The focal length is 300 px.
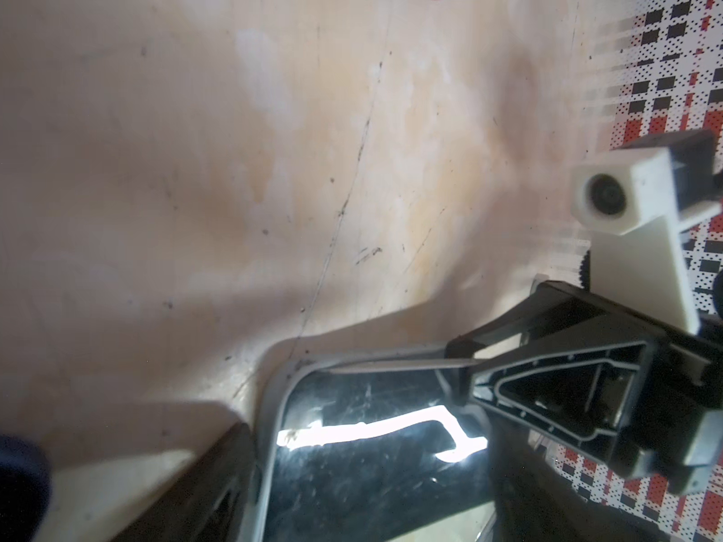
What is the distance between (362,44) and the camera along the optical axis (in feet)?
0.342

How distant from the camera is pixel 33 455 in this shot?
0.206 feet

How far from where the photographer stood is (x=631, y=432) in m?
0.142

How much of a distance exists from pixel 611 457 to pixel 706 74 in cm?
68.2

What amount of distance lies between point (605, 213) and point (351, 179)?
5.04 inches

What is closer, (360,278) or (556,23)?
(360,278)

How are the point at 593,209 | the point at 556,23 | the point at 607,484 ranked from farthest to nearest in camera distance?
the point at 607,484, the point at 556,23, the point at 593,209

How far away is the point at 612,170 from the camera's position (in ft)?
0.442

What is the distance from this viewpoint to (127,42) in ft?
0.208

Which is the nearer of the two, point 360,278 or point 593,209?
point 360,278

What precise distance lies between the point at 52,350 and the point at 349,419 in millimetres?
83

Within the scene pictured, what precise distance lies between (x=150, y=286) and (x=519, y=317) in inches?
6.35

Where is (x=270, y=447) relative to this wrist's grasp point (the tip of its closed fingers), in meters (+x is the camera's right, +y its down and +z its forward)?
(-0.030, 0.001, 0.001)

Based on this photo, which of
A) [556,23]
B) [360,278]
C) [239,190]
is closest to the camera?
[239,190]

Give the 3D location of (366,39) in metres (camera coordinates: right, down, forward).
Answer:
(0.002, -0.075, 0.105)

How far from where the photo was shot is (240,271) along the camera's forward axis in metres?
0.089

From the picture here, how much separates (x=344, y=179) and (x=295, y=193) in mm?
21

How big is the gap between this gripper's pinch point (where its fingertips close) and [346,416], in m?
0.017

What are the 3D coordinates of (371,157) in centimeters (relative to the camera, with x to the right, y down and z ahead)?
(0.4, -4.1, 11.6)

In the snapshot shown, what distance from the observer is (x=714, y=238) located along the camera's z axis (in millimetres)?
485

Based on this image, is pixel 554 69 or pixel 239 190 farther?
pixel 554 69

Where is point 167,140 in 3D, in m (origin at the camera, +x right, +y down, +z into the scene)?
(-0.044, -0.028, 0.071)

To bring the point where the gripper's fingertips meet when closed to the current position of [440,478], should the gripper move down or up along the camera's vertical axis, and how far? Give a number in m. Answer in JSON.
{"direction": "down", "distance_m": 0.044}

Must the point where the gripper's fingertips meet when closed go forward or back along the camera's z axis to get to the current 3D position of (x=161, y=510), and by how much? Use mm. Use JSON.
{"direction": "back", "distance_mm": 28}

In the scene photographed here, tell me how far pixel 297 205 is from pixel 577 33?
347 millimetres

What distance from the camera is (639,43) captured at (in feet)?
1.759

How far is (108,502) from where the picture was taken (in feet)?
0.248
